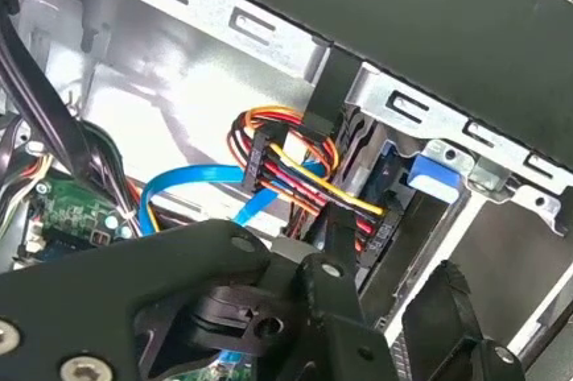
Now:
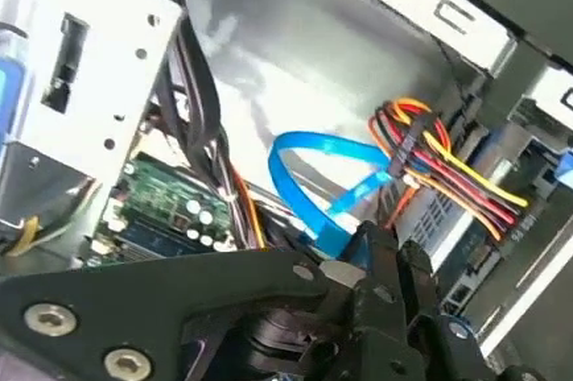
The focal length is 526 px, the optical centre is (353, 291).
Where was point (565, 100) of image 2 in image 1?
[392, 104]
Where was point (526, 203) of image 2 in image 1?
[381, 212]
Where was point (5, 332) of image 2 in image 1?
on the gripper
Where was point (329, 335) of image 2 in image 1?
moved
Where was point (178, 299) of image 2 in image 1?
on the gripper
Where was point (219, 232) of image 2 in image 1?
hidden
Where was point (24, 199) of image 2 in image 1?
out of view
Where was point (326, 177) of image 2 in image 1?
hidden
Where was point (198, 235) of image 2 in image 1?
hidden
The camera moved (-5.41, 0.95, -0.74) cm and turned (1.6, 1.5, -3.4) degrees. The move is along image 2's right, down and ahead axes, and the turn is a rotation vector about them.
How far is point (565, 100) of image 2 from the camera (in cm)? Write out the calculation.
In image 1: (392, 104)
Lens distortion: small
With the camera's turn undone = (392, 104) rotated by (-1.6, -1.5, 3.4) degrees = (388, 123)
Parallax in x = 388 - 565 = -177 px
Pixels from centre = 388 - 353 = 35 px
Depth = (focal length * move right - pixels from centre * move ahead) / parallax = (526 * (-5.41) - 35 * (-0.74)) / (-177) = (-2845.66 - (-25.9)) / (-177) = -2819.76 / (-177) = 15.9 cm
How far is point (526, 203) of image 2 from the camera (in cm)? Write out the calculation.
In image 1: (381, 212)
Lens distortion: small
With the camera's turn undone = (381, 212) rotated by (-1.6, -1.5, 3.4) degrees = (371, 228)
Parallax in x = 371 - 526 = -155 px
Pixels from centre = 371 - 353 = 18 px
Depth = (focal length * move right - pixels from centre * move ahead) / parallax = (526 * (-5.41) - 18 * (-0.74)) / (-155) = (-2845.66 - (-13.32)) / (-155) = -2832.34 / (-155) = 18.3 cm
